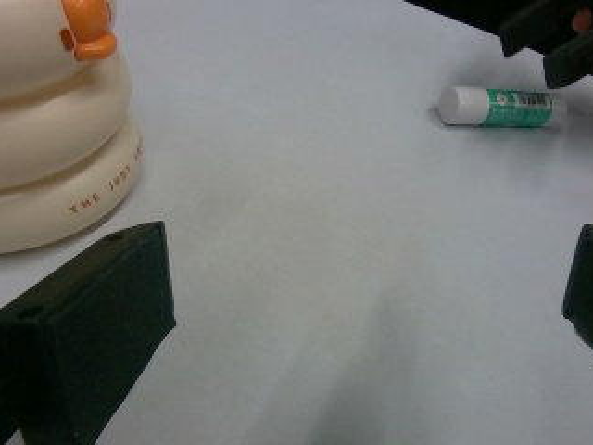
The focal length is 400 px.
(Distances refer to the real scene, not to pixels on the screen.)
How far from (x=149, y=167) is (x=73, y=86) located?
7.5 cm

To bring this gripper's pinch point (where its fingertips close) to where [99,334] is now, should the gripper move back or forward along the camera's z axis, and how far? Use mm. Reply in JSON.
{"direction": "back", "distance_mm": 48}

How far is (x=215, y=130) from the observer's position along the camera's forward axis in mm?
240

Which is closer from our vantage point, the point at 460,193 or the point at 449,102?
the point at 460,193

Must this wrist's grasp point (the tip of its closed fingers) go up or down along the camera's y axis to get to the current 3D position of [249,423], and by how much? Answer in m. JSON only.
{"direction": "down", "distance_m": 0.061}

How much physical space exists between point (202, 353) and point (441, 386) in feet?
0.307

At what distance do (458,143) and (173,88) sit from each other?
192mm

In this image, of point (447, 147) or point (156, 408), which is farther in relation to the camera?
point (447, 147)

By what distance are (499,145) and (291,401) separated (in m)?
0.229

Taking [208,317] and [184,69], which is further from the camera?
[184,69]

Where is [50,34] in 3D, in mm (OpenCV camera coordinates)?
(-70, -54, 121)

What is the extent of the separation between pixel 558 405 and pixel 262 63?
27.4 centimetres

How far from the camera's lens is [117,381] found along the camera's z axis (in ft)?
0.224

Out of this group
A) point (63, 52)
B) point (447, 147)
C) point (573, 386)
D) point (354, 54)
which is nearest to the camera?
point (63, 52)

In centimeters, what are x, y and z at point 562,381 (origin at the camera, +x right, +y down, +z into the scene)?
(11.4, 6.8, 16.2)

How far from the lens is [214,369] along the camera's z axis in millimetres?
149

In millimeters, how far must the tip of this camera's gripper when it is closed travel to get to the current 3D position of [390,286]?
78

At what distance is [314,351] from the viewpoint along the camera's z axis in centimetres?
15.8

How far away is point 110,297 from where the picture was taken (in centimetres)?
6.6

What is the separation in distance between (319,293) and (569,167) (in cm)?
21.9

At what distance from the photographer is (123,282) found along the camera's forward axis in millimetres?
70

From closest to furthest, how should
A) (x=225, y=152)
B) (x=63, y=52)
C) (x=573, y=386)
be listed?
(x=63, y=52) → (x=573, y=386) → (x=225, y=152)

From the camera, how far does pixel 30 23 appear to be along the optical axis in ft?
0.383

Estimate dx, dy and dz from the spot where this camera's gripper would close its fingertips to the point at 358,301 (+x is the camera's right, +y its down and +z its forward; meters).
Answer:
(0.008, 0.027, 0.063)

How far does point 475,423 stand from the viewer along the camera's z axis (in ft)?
0.480

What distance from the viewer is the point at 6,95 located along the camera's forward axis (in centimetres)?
12.4

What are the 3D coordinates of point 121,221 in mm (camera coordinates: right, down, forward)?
(-78, 0, 188)
